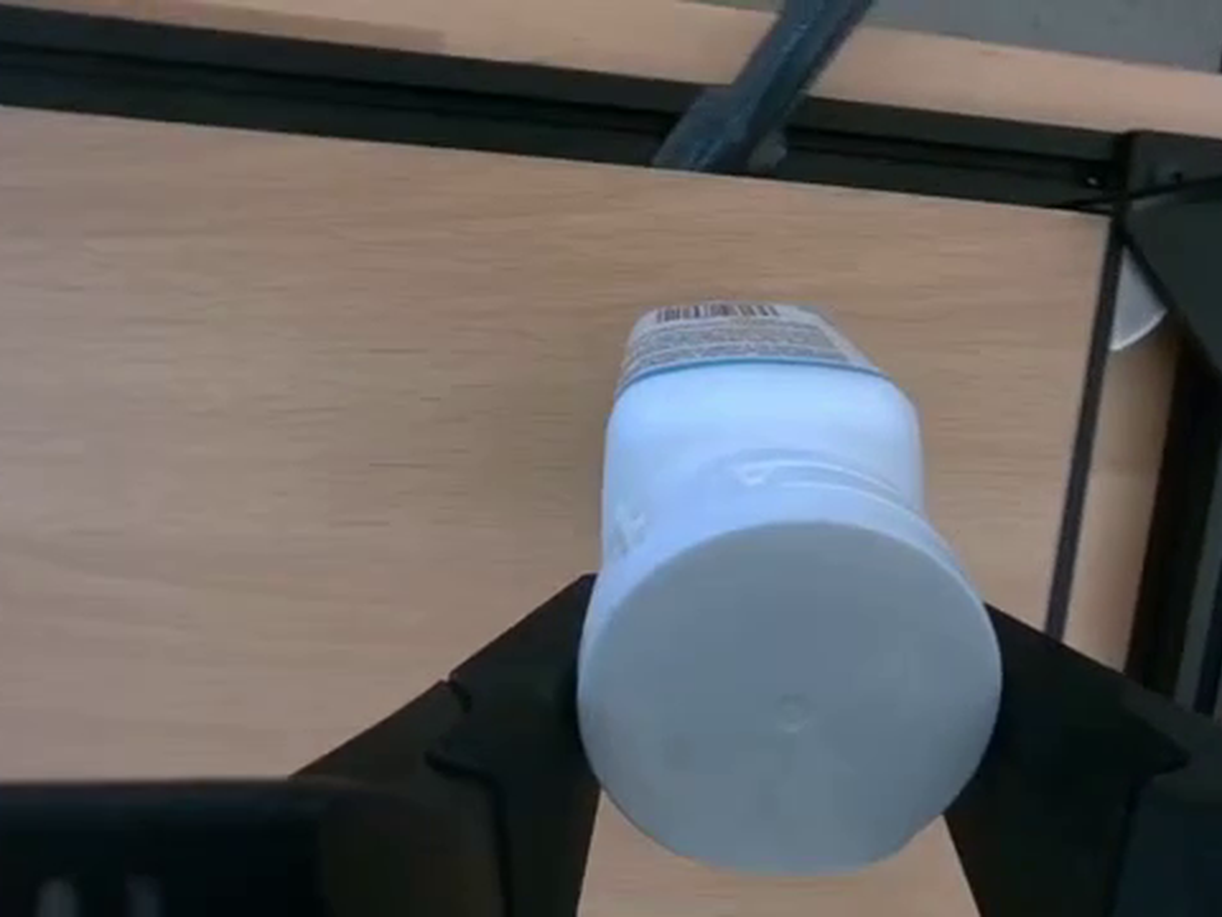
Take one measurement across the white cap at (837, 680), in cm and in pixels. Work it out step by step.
Actual span ~ 3.9 cm
Endpoints: (581, 680), (999, 680)
Span in the image = 999 - 581 = 418 px
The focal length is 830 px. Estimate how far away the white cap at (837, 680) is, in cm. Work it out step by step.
Distance from the camera = focal length * actual span / span in the image = 830 * 3.9 / 418 = 7.7 cm
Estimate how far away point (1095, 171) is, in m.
0.190
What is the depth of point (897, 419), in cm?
9.5
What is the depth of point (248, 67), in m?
0.163
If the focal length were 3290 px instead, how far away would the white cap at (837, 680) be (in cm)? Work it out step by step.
Distance from the camera = focal length * actual span / span in the image = 3290 * 3.9 / 418 = 30.7 cm
